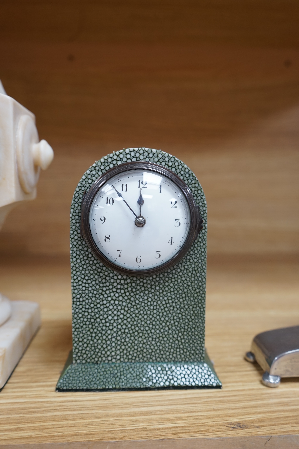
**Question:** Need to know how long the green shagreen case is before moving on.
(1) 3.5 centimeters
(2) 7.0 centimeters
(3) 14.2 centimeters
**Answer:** 3

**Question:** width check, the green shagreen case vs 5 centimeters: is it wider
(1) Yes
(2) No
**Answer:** 1

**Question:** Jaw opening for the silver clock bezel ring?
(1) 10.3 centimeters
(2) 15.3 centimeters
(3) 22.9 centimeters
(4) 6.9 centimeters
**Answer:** 4

